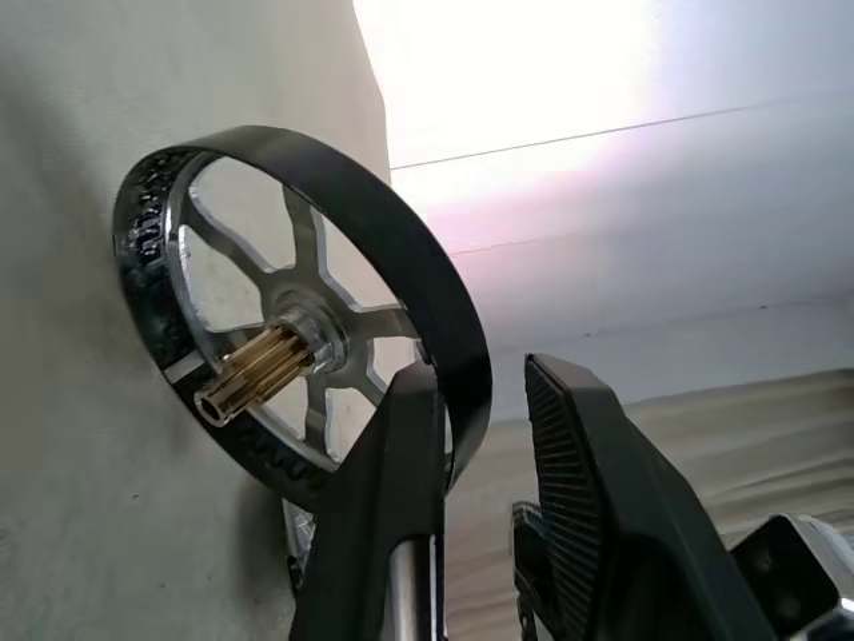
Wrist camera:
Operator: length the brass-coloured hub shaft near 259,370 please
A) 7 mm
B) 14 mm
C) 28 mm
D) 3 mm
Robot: C
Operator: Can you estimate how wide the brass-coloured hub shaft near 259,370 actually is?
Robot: 12 mm
